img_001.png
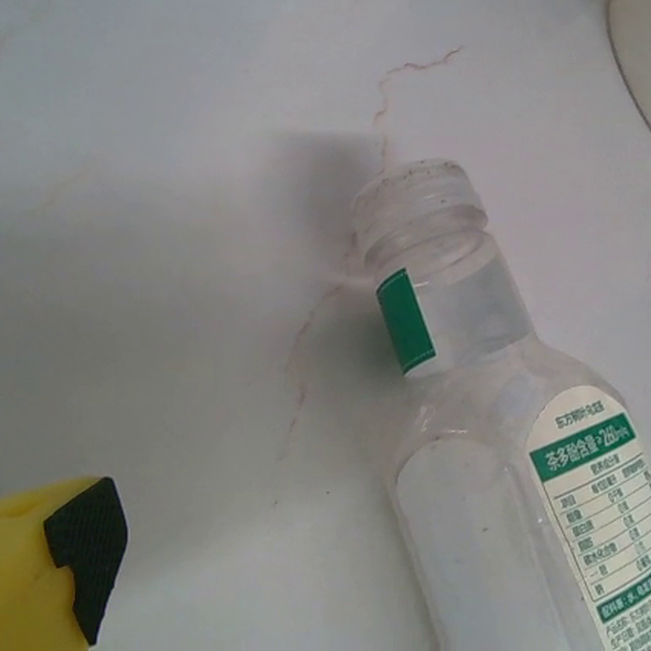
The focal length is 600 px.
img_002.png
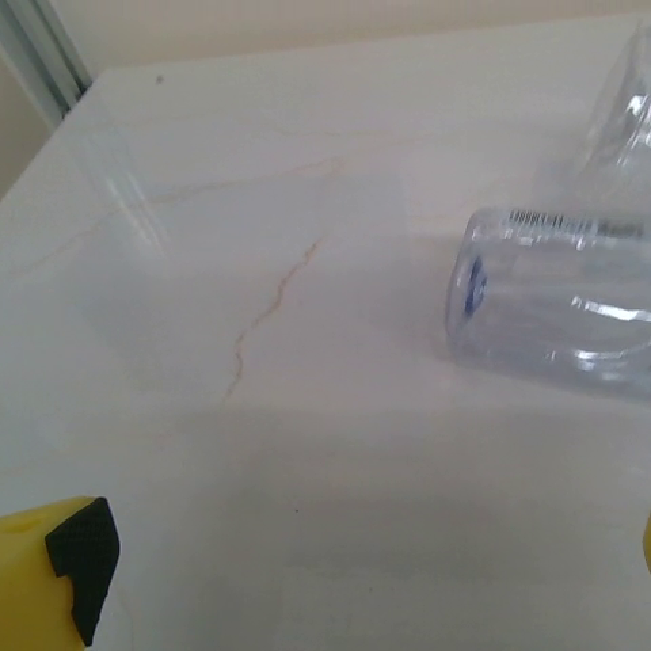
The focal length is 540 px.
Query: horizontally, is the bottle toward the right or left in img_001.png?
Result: right
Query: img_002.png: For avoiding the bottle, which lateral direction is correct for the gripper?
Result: left
